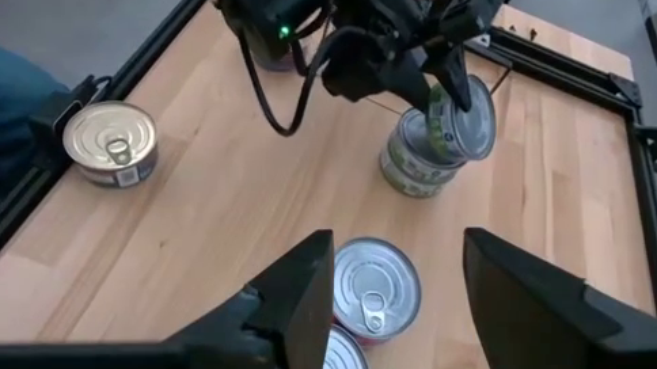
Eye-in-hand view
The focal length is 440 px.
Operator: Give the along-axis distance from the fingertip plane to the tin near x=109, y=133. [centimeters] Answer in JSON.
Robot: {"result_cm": 33.8}
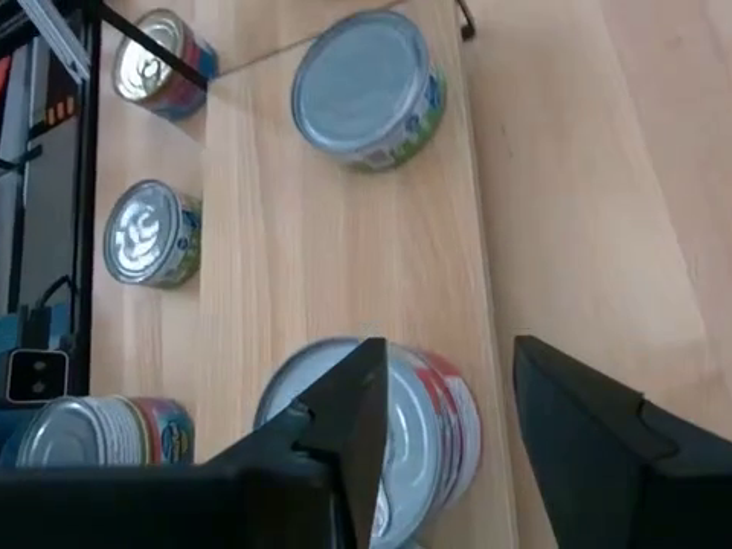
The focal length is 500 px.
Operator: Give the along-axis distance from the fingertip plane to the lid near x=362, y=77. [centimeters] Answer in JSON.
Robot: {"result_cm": 19.6}
